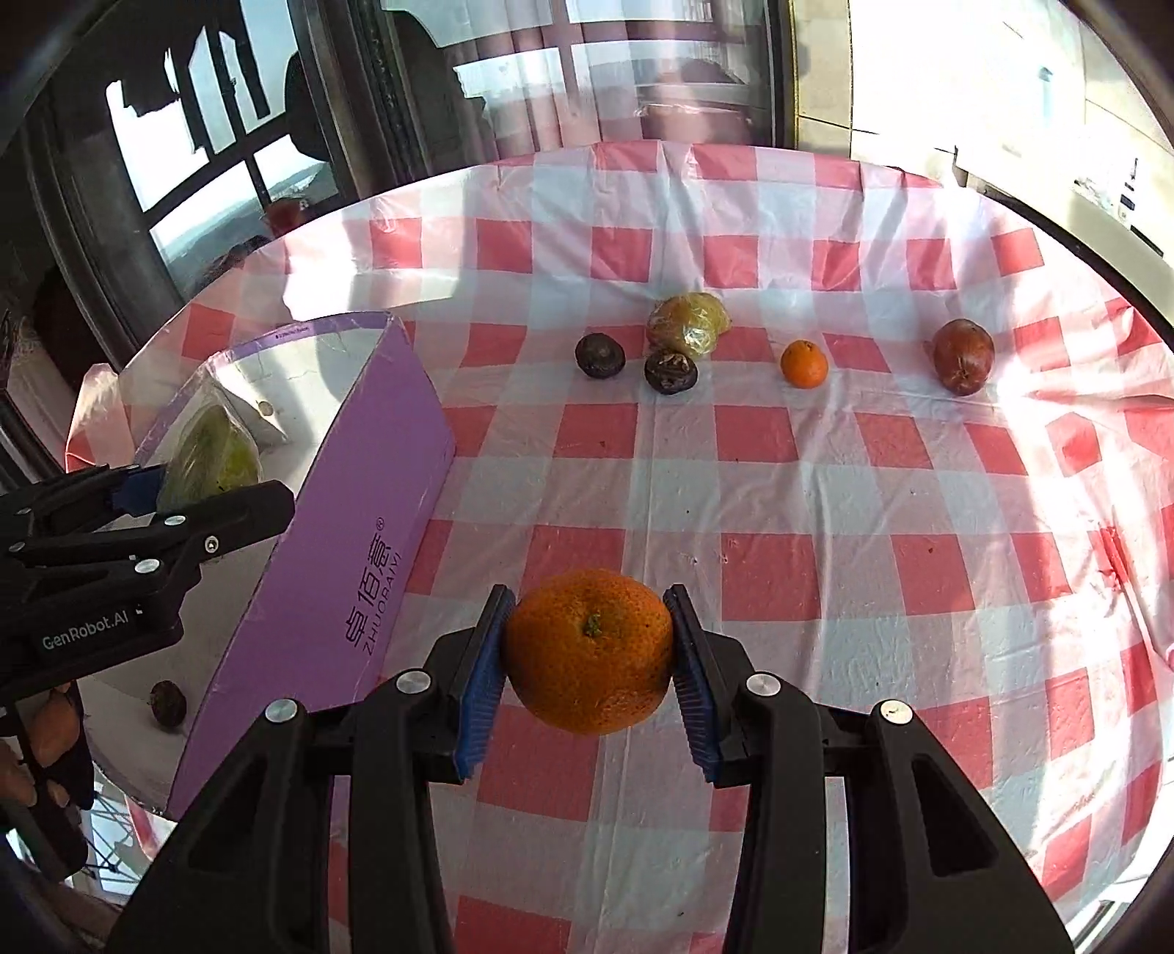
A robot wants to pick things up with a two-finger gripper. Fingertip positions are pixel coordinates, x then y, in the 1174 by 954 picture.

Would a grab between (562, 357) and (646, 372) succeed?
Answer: No

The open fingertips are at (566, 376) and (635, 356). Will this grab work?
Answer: Yes

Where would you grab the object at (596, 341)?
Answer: [[563, 390], [634, 343]]

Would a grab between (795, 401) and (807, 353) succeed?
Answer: Yes

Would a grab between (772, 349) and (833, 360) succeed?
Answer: No

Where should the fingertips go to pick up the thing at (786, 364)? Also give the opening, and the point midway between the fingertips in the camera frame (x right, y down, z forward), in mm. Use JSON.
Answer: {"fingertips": [[771, 362], [834, 374]], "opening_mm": 54, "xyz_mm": [172, -96, 326]}

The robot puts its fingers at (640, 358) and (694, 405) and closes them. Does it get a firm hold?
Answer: Yes

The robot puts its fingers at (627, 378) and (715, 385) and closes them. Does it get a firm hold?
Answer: Yes

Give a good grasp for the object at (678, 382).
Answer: [[641, 369], [699, 390]]

